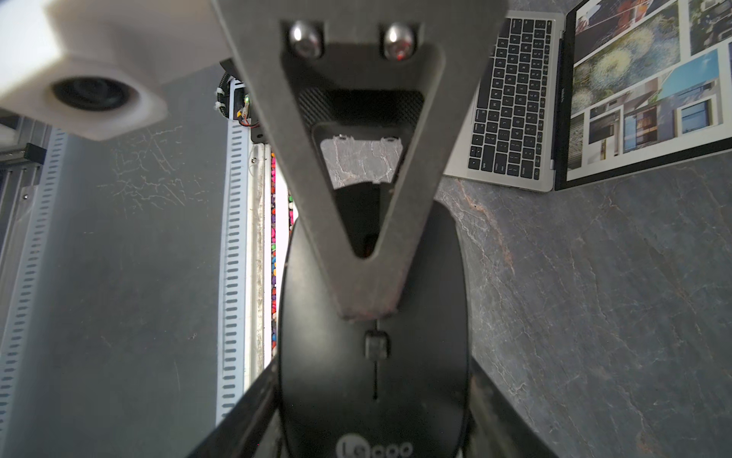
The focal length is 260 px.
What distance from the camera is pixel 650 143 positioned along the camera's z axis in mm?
275

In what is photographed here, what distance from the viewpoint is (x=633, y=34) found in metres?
0.32

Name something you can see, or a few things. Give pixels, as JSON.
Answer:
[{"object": "flat black mouse", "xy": [419, 317]}]

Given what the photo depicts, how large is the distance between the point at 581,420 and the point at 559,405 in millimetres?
27

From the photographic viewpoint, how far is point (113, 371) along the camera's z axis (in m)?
0.39

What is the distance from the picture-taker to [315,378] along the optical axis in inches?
2.78

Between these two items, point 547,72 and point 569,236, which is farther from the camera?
point 547,72

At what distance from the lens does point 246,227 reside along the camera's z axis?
16.20 inches

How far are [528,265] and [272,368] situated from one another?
1.229 ft

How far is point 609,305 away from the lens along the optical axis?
13.10 inches

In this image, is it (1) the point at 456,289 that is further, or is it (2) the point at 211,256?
(2) the point at 211,256

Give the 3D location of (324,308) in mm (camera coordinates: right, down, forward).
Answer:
(-12, 23, 73)

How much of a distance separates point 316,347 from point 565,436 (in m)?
0.40

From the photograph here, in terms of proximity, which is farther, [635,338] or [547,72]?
[547,72]

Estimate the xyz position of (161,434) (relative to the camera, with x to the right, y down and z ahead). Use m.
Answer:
(-0.293, 0.279, 0.362)

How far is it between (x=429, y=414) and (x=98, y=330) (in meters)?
0.56

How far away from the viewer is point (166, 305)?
0.40 metres

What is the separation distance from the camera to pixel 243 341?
1.227 feet
